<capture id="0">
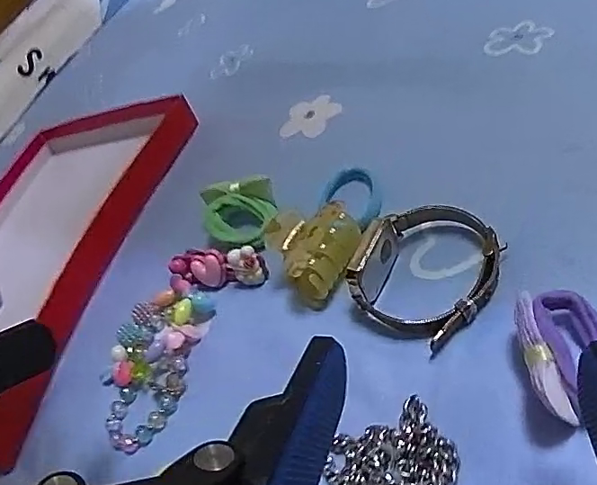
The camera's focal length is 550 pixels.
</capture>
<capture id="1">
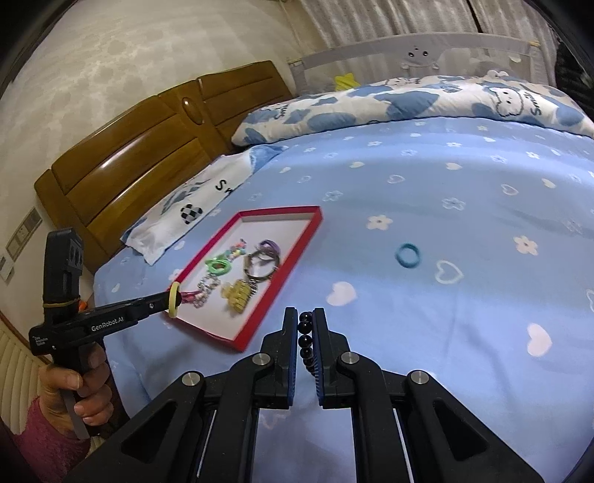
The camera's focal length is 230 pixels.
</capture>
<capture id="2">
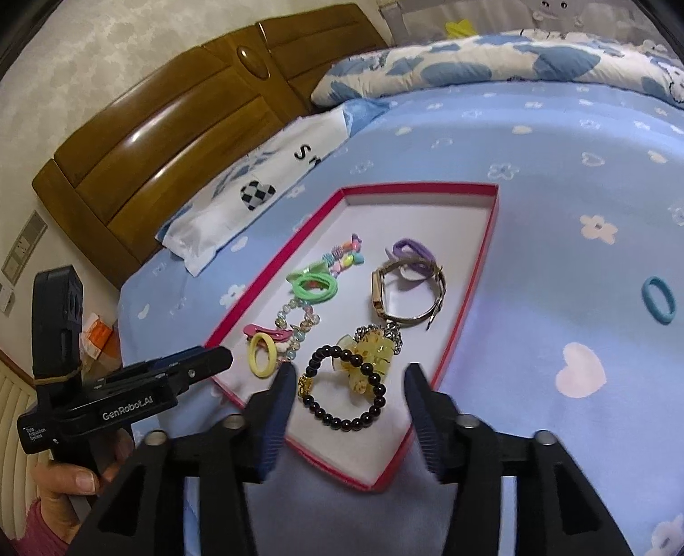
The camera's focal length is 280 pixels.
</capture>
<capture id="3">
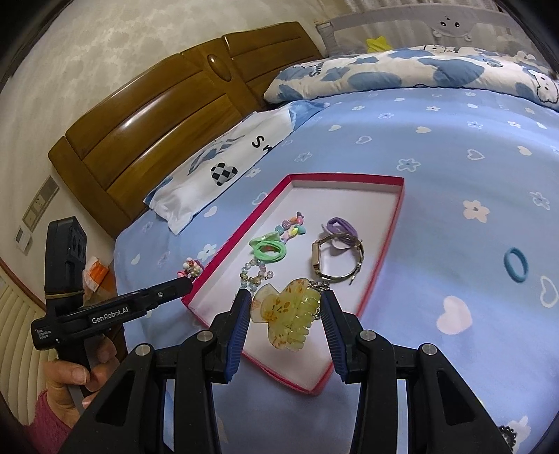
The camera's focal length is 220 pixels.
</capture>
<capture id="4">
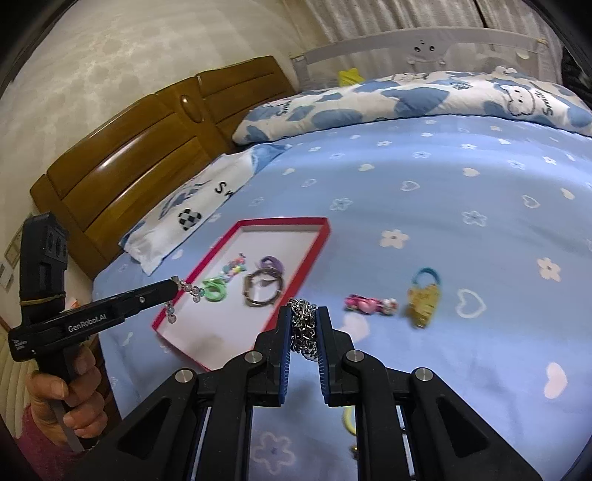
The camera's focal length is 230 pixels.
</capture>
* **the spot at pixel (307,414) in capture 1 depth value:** 6.8 inches
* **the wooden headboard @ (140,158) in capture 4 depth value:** 29.8 inches
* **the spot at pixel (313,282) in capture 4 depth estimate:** 12.2 inches
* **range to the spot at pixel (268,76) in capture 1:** 51.0 inches
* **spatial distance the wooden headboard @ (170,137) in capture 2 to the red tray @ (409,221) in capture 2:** 32.8 inches
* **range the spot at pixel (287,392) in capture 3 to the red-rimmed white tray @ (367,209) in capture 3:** 9.7 inches
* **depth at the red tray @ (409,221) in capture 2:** 11.8 inches
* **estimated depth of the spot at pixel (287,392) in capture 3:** 6.3 inches
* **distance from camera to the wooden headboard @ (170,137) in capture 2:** 26.9 inches
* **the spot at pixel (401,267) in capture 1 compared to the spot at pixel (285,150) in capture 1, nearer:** the spot at pixel (401,267) in capture 1
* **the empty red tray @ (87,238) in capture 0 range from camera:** 12.9 inches
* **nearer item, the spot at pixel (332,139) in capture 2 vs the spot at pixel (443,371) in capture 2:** the spot at pixel (443,371) in capture 2
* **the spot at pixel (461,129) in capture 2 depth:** 16.3 inches
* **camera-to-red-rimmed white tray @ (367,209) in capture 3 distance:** 11.1 inches
